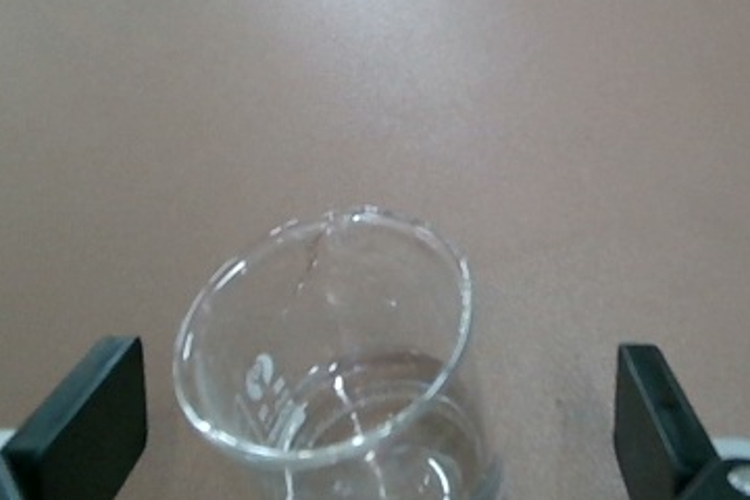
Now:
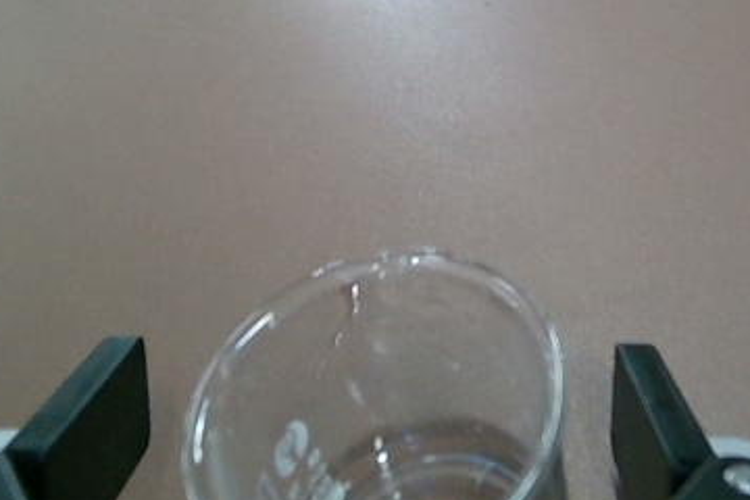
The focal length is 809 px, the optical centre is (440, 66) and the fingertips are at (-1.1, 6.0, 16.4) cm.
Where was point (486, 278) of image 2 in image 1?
[411, 227]
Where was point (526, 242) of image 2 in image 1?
[464, 202]
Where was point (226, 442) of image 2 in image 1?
[208, 365]
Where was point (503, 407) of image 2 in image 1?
[431, 336]
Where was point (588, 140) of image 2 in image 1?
[522, 111]
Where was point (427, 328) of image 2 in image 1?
[368, 273]
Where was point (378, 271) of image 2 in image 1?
[325, 228]
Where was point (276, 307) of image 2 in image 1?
[245, 257]
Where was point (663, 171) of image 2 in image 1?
[587, 138]
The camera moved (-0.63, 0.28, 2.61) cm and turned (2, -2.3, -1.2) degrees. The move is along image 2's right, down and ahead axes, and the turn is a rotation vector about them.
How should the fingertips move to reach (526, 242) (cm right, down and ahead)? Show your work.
Match in image 1: (464, 202)
Lens distortion: small
Without the rotation = (464, 202) rotated by (-2, 2.3, 1.2) degrees = (494, 232)
Disparity in x = 494 − 526 = -32 px
Pixels from centre = 494 − 440 = 54 px
Depth = (focal length × move right − pixels from centre × move ahead) ÷ disparity = (809 × (-0.63) − 54 × 2.61) ÷ (-32) = (-509.67 − 140.94) ÷ (-32) = -650.61 ÷ (-32) = 20.3 cm
Right of the camera = (x − centre x) × depth ÷ focal length = (526 − 440) × 20.3 ÷ 809 = 2.2 cm
Down from the camera = (y − centre y) × depth ÷ focal length = (242 − 66) × 20.3 ÷ 809 = 4.4 cm
From the fingertips = (right, down, depth) − fingertips = (2.2, 4.4, 20.3) − (-1.1, 6.0, 16.4) = (3.3, -1.6, 3.9) cm
Would closing now pinch that exact spot? no
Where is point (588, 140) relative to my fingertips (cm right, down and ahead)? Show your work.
Match in image 1: (522, 111)
Lens distortion: small
Without the rotation = (522, 111) rotated by (-2, 2.3, 1.2) degrees = (554, 142)
Disparity in x = 554 − 588 = -34 px
Pixels from centre = 554 − 440 = 114 px
Depth = (focal length × move right − pixels from centre × move ahead) ÷ disparity = (809 × (-0.63) − 114 × 2.61) ÷ (-34) = (-509.67 − 297.54) ÷ (-34) = -807.21 ÷ (-34) = 23.7 cm
Right of the camera = (x − centre x) × depth ÷ focal length = (588 − 440) × 23.7 ÷ 809 = 4.3 cm
Down from the camera = (y − centre y) × depth ÷ focal length = (140 − 66) × 23.7 ÷ 809 = 2.2 cm
From the fingertips = (right, down, depth) − fingertips = (4.3, 2.2, 23.7) − (-1.1, 6.0, 16.4) = (5.4, -3.8, 7.3) cm
Would closing now pinch that exact spot? no
